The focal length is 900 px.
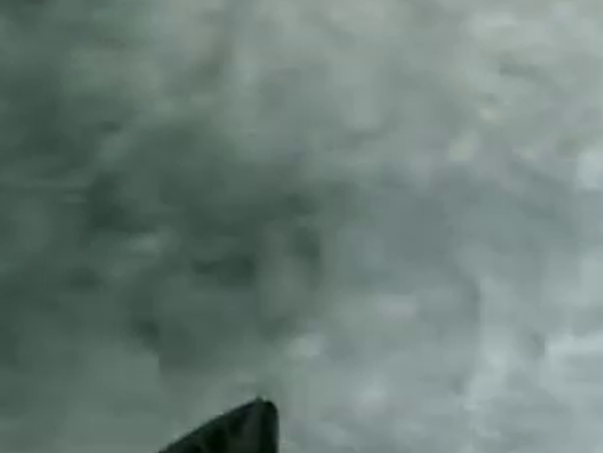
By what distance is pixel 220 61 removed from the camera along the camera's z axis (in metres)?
0.18

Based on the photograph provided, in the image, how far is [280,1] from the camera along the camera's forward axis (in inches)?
7.12

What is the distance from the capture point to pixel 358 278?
6.73 inches

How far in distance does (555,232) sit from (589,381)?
30 mm

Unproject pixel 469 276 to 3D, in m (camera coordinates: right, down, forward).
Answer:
(0.033, 0.010, 0.174)

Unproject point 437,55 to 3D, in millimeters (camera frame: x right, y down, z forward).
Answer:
(27, -34, 183)

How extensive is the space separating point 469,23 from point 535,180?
1.38 inches

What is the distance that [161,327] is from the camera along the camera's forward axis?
6.45 inches

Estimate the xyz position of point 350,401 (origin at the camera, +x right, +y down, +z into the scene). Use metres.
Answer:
(0.009, 0.032, 0.166)

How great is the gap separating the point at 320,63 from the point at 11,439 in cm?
9.0

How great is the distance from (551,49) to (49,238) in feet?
0.35

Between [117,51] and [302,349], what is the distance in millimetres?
66

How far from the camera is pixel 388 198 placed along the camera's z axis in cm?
17.5

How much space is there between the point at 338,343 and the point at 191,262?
31mm

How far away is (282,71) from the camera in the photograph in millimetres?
178

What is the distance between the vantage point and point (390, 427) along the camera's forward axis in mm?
166

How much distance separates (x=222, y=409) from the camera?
0.16 m

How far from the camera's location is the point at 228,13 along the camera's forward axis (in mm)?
179
